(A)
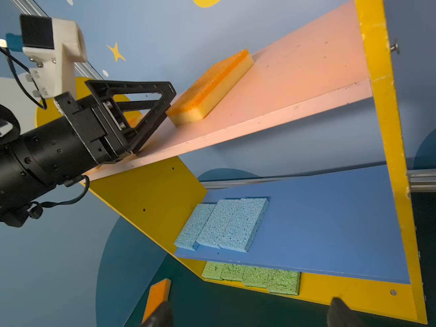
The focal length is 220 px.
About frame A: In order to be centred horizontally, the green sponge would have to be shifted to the left.
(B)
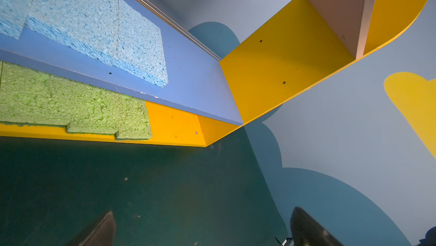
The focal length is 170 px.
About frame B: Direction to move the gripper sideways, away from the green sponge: right.
